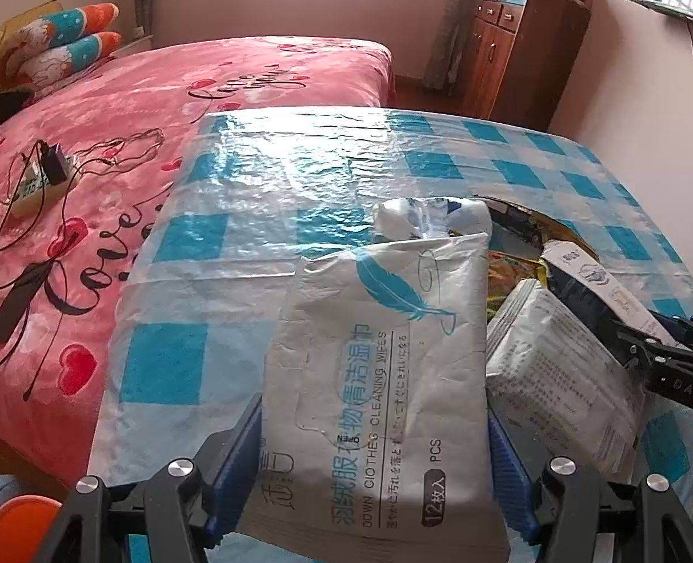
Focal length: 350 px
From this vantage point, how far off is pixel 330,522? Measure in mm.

86 mm

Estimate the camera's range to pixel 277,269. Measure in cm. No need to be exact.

24 cm

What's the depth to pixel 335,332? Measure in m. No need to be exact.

0.12 m

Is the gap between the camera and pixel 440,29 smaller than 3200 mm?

Yes

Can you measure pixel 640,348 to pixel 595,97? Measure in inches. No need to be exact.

55 in

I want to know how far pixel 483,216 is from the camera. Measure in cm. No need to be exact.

25 cm

